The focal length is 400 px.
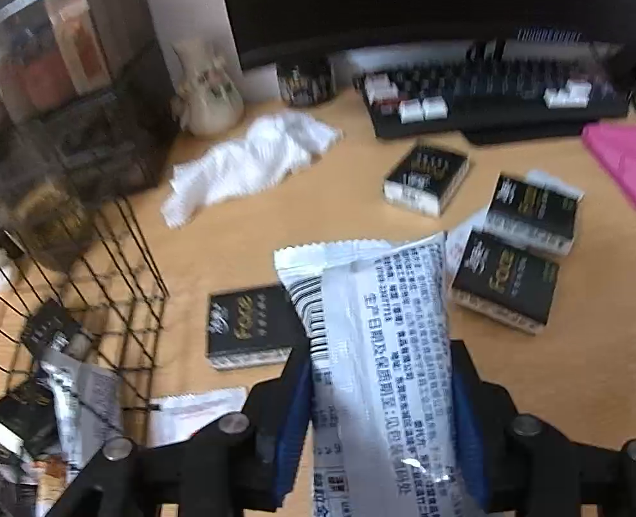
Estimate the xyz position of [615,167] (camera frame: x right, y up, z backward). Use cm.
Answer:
(27.9, 8.7, -28.9)

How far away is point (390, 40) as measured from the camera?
282 millimetres

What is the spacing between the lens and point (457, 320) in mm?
229

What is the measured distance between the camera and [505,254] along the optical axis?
21.9 centimetres

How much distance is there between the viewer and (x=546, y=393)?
0.609 feet

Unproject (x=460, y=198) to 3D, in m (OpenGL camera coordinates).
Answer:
(0.113, 0.048, -0.297)

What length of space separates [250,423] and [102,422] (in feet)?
0.54

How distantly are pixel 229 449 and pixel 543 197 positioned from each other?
0.25 m

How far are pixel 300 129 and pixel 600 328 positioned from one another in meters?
0.32

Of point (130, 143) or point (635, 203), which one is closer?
point (635, 203)

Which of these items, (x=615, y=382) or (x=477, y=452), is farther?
(x=615, y=382)

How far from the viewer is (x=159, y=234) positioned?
1.088 ft

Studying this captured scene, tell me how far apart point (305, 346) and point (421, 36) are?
0.28 metres

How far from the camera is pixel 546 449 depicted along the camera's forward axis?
0.206ft

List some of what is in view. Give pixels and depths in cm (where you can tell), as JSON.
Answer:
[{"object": "black keyboard", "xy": [496, 101], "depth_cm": 34.8}, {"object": "wire basket", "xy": [78, 297]}, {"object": "silver snack packet", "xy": [381, 387], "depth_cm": 10.0}]

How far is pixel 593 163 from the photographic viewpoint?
11.85 inches

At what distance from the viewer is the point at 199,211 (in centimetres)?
34.1

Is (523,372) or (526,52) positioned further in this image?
(526,52)
